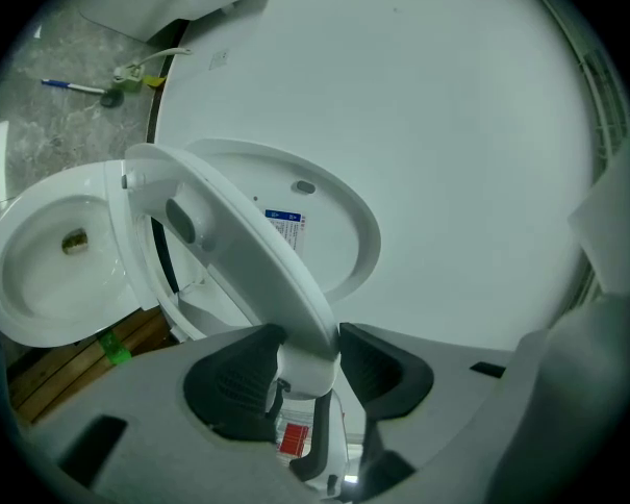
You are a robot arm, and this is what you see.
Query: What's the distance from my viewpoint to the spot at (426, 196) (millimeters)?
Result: Approximately 336 millimeters.
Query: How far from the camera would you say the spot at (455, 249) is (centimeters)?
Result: Approximately 37.0 centimeters.
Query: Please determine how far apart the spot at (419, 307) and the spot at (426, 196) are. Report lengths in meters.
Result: Approximately 0.344 meters.
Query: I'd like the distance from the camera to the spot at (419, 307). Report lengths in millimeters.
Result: Approximately 448 millimeters.
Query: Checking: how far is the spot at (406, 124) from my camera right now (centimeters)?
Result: Approximately 28.7 centimeters.
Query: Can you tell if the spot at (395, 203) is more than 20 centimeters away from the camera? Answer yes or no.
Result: Yes.
